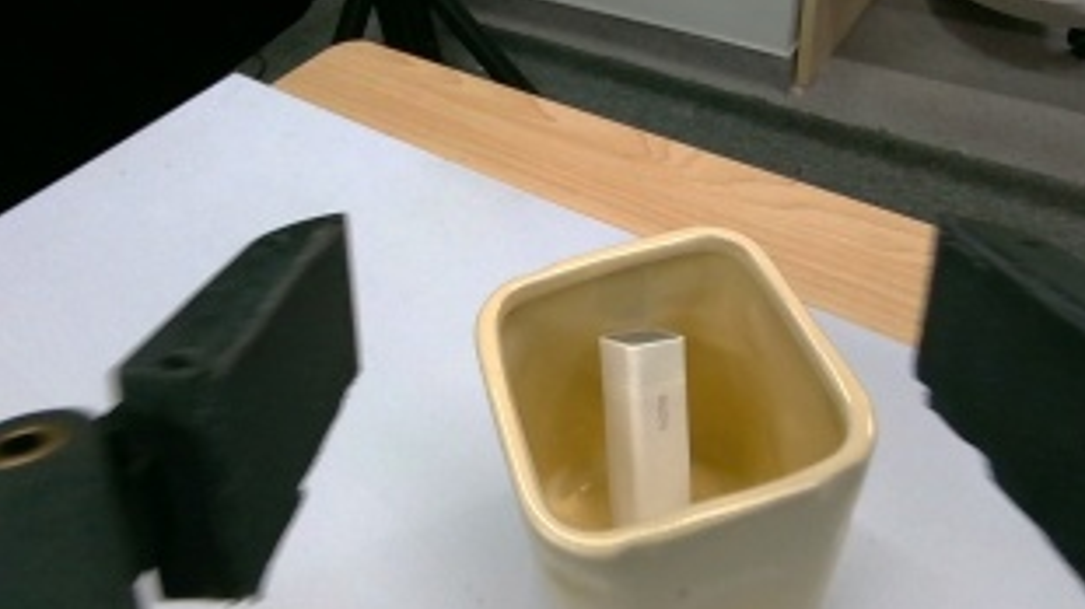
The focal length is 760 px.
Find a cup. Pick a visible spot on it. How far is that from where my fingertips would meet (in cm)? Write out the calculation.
Where the fingertips would meet: pixel (628, 264), depth ≈ 11.2 cm
Cup: pixel (726, 561), depth ≈ 16.2 cm
Ahead = object depth - fingertip depth = 16.2 - 11.2 = 5.0 cm
Right of the fingertips ≈ 2.5 cm
Down from the fingertips ≈ 6.7 cm
Distance = sqrt(ahead^2 + right^2 + down^2) = sqrt(5.0^2 + 2.5^2 + 6.7^2) = 8.7 cm
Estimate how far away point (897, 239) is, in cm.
37.2
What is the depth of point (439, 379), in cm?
31.8
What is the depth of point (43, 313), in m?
0.374
